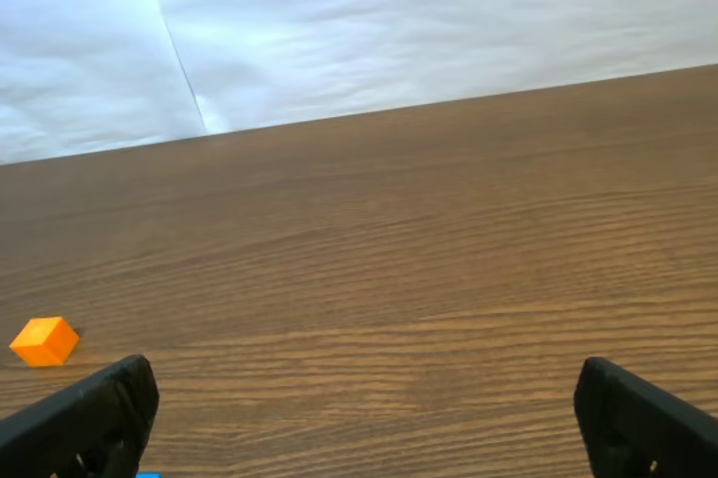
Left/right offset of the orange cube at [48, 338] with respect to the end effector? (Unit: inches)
9.3 in left, more or less.
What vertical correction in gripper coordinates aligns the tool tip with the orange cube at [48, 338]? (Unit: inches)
Move 5.4 in down.
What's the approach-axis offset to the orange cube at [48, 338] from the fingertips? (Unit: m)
Roughly 0.169 m.
